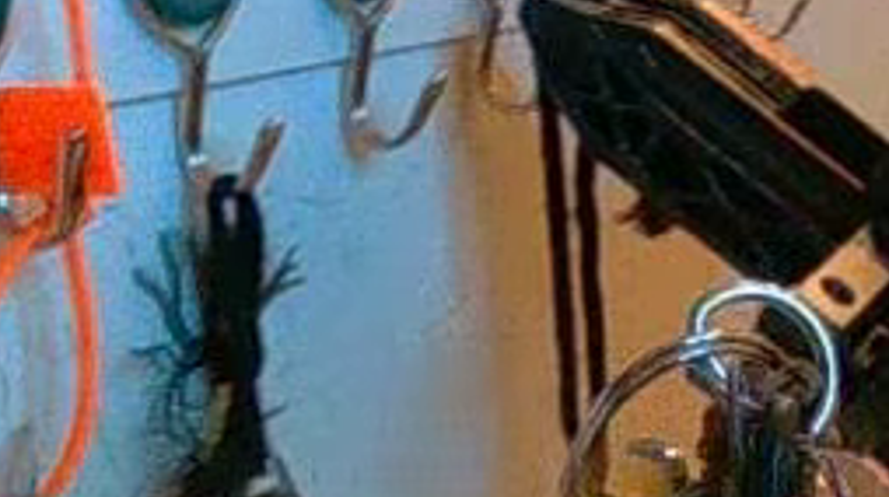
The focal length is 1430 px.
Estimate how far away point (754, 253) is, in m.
0.250
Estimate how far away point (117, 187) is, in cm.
19.5
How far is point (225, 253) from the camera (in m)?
0.225
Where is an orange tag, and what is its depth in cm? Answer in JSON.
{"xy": [29, 117], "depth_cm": 18.7}
